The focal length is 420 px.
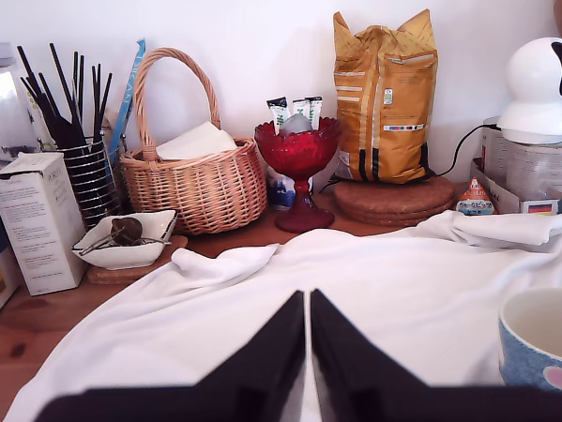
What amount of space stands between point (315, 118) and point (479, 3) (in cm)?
28.8

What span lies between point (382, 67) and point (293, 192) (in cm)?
21.1

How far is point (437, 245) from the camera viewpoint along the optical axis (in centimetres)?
51.1

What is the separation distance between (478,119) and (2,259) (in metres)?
0.68

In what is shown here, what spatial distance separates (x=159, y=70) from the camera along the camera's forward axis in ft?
2.18

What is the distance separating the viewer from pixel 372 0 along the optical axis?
60.1 cm

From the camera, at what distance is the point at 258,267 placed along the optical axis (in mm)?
503

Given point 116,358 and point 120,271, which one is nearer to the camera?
point 116,358

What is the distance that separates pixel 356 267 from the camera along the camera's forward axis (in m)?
0.49

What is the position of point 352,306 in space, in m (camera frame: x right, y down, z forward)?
(0.071, 0.095, 0.425)

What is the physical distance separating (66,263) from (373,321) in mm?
360

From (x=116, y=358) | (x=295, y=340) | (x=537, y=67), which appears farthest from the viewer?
(x=537, y=67)

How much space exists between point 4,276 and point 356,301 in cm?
41.1

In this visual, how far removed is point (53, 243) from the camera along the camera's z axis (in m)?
0.50

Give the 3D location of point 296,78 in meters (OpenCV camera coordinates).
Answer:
(0.023, -0.205, 0.650)

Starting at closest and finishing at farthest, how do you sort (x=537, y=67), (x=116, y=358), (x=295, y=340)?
(x=295, y=340) < (x=116, y=358) < (x=537, y=67)

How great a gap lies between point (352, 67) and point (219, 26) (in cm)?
20.8

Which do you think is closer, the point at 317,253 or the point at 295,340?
the point at 295,340

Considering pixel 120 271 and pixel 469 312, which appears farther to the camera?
pixel 120 271

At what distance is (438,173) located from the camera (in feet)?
2.28

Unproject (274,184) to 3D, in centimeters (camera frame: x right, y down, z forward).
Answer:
(-1.0, -4.1, 64.2)

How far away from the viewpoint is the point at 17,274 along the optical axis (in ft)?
1.76

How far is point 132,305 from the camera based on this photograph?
17.87 inches
